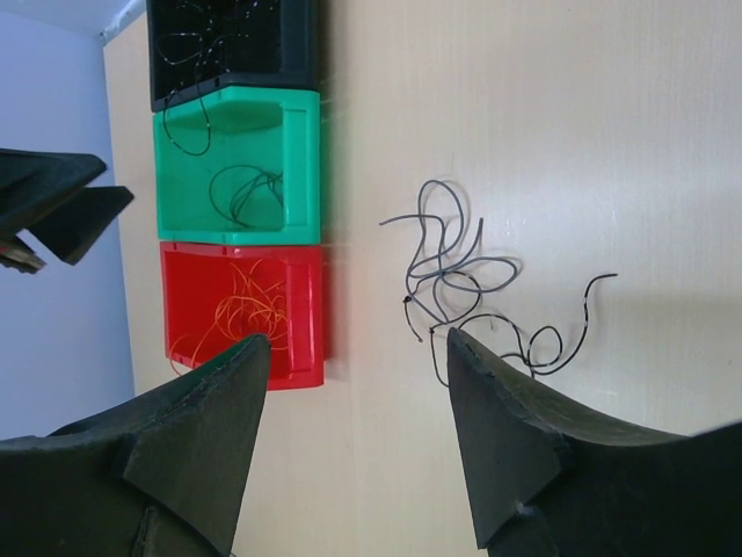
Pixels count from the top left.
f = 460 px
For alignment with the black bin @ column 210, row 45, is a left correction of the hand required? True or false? true
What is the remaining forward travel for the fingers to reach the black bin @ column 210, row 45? approx. 40 cm
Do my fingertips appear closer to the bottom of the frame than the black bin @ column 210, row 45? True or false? true
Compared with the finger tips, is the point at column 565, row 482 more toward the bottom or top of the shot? bottom
